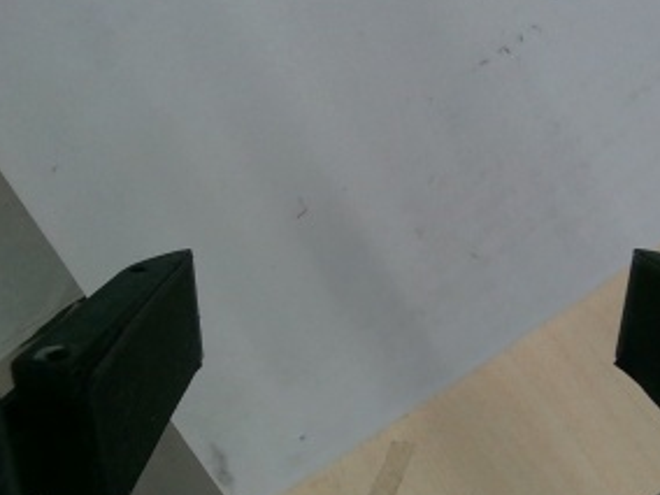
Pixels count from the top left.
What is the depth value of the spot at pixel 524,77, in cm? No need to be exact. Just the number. 22
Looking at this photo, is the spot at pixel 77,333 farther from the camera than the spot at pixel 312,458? No.
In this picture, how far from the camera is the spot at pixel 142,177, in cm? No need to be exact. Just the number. 23
